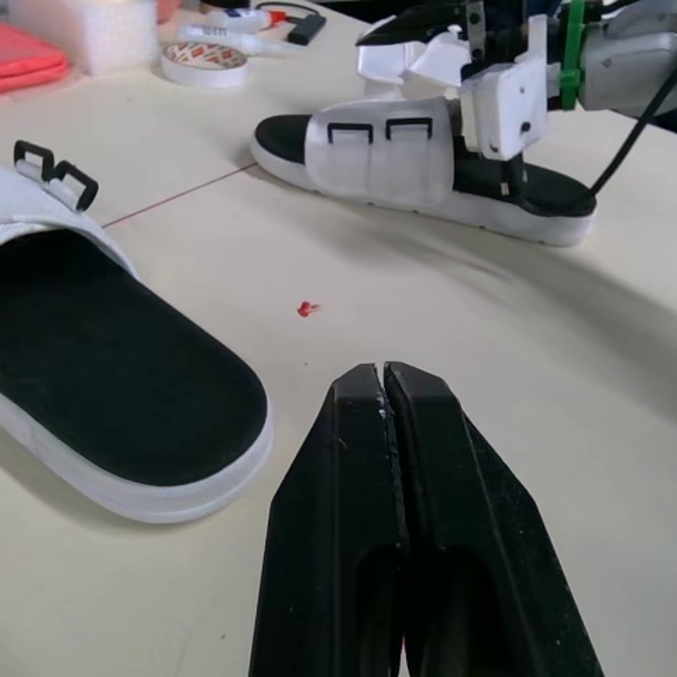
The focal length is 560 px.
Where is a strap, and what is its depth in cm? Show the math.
Location: (375, 151)
Opposite edges: (305, 157), (451, 151)
Apparent size = sqrt((451 - 305)^2 + (157 - 151)^2) = 146 px
Physical size ≈ 10.1 cm
Depth = focal length * physical size / apparent size = 560 * 10.1 / 146 = 38.7 cm
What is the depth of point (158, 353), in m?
0.236
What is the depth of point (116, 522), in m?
0.197
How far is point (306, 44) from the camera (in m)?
0.679
